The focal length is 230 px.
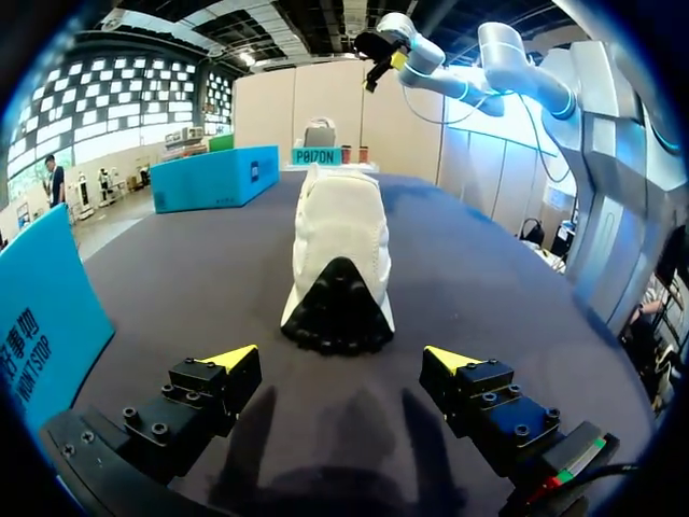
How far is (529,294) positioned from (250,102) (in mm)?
3019

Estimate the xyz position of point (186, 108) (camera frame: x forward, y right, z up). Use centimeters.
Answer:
(332.6, -353.4, 353.5)

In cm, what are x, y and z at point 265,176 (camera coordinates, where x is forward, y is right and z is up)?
(63.7, -23.7, 27.0)

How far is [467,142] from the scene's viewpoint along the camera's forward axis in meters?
1.703

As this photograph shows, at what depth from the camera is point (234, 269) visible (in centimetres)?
25.7

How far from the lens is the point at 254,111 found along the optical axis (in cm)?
212.3

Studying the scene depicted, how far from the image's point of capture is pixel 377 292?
14.6cm

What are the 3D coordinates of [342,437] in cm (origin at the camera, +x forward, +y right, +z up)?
(10.5, 0.0, -10.1)

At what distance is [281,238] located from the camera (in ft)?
1.111

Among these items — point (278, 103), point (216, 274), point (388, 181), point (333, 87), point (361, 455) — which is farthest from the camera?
point (278, 103)

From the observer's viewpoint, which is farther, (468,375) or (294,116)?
(294,116)

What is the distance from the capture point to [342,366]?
0.500ft

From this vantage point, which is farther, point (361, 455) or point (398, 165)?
point (398, 165)

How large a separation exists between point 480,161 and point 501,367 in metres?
2.626

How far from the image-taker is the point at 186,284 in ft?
0.734

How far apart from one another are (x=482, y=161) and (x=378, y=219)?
2.590 metres

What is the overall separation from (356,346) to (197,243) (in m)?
0.310

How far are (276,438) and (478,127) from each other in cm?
222.7

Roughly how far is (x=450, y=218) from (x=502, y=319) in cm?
34.8

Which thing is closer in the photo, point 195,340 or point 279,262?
point 195,340

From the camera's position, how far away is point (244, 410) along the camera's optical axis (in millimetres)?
113

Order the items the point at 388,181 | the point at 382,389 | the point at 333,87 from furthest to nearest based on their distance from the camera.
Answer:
the point at 333,87 > the point at 388,181 > the point at 382,389

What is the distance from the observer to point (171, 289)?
0.213 m
